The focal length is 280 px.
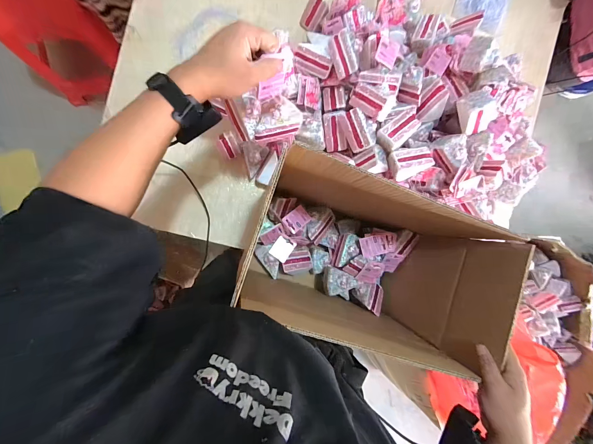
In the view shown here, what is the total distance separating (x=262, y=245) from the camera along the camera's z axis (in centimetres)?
69.4

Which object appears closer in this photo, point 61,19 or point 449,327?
point 449,327

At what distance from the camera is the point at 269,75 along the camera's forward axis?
38.0 cm

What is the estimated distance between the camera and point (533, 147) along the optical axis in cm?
70.8

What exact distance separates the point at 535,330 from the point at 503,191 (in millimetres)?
689

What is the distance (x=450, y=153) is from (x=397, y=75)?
22.0cm

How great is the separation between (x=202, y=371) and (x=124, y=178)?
24.8 cm

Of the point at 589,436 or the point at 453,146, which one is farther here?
the point at 589,436

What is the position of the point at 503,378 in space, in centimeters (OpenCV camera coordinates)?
(29.5, 22.3, 39.6)

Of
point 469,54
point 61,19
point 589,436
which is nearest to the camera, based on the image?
point 469,54

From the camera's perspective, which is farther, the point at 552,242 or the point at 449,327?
the point at 552,242

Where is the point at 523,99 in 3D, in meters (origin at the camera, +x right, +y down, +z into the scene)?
(0.545, -0.296, 0.670)

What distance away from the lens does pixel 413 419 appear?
1.581 meters

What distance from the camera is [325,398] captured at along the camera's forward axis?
235 mm

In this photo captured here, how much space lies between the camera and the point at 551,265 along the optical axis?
3.747 feet

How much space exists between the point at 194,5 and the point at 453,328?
94.8 centimetres

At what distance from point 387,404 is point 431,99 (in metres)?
1.682

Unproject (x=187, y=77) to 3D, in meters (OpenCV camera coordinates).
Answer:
(-0.129, -0.172, 0.332)

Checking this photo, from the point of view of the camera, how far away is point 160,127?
336mm

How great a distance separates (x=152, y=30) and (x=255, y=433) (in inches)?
34.18

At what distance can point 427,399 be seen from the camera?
103.2 centimetres

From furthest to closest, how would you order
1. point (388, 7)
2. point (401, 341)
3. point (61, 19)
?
point (61, 19)
point (388, 7)
point (401, 341)

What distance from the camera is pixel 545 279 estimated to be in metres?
1.106
